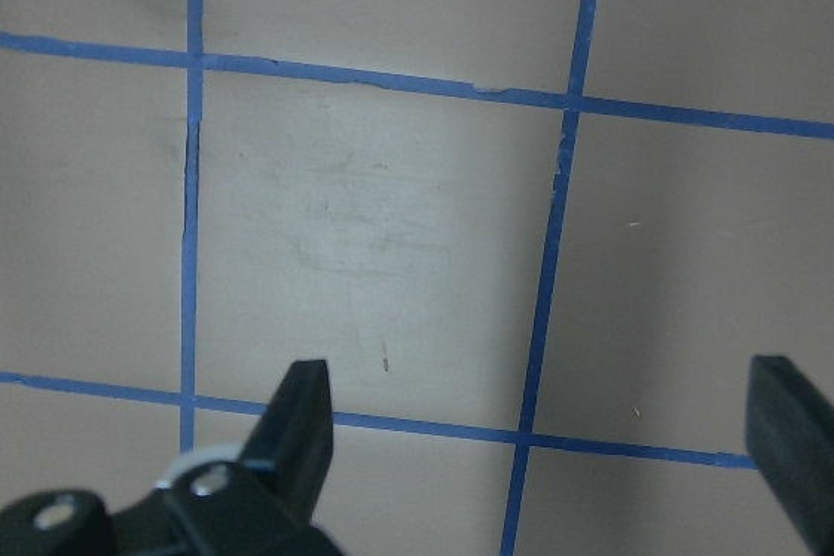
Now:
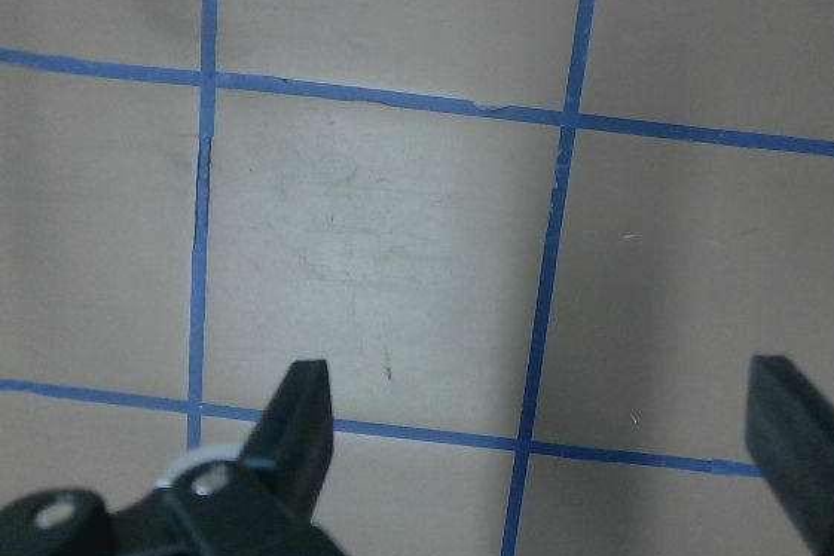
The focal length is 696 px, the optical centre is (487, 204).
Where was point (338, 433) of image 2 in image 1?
[336, 429]
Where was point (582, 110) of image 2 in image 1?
[585, 93]
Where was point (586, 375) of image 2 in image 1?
[589, 366]
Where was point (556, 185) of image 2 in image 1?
[559, 171]
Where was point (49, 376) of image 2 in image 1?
[37, 368]
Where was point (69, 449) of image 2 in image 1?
[59, 441]
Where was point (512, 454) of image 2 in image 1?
[512, 446]
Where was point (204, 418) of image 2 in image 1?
[197, 410]
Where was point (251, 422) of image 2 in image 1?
[248, 418]
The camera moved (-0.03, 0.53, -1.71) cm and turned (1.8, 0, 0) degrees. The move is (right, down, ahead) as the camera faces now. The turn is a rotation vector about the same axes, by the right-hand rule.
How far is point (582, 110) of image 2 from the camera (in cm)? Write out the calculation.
Same point in image 1: (585, 93)
Lens distortion: small
With the camera's turn undone = (585, 93) rotated by (-1.8, 0, 0) degrees = (585, 115)
Disparity in y = 115 − 110 = 5 px, too small to triangulate
Depth by eye ≈ 45.1 cm
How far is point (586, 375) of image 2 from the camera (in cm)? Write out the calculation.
Same point in image 1: (589, 366)
Lens distortion: small
With the camera's turn undone = (589, 366) rotated by (-1.8, 0, 0) degrees = (590, 389)
Disparity in y = 389 − 375 = 14 px
Pixels from centre = 389 − 204 = 185 px
Depth = (focal length × move down − pixels from centre × move ahead) / disparity = (696 × 0.53 − 185 × (-1.71)) / 14 = (368.88 − (-316.35)) / 14 = 685.23 / 14 = 48.9 cm
